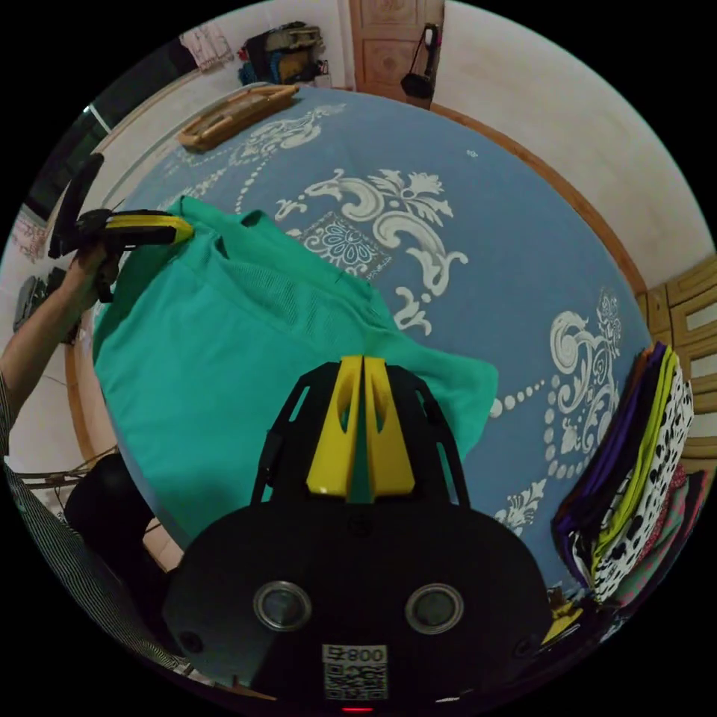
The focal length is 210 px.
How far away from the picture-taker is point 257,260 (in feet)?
0.857

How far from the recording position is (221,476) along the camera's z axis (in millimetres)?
232

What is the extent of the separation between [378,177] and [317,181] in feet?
0.368

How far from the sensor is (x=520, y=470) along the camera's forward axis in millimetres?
226

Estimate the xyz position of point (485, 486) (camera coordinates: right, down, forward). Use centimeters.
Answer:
(16.9, 16.3, 22.7)

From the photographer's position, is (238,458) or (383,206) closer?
(238,458)

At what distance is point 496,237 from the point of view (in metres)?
0.265

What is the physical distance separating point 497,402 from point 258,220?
452mm

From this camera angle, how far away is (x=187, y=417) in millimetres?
242

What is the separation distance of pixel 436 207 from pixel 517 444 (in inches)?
15.13

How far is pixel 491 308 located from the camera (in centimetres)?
25.5

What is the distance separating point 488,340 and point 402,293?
132mm

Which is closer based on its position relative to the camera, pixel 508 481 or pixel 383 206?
pixel 508 481

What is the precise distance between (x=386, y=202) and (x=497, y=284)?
21.7 cm

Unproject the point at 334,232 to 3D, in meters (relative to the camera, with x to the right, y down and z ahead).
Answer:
(-0.040, -0.201, 0.279)

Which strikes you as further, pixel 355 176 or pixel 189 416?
pixel 355 176

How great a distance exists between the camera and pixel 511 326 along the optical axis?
25.1 centimetres

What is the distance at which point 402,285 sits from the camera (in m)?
0.265

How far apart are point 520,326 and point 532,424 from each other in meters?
0.142

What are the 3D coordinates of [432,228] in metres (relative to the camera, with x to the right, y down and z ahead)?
(0.110, -0.210, 0.271)

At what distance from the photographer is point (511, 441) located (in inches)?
9.16
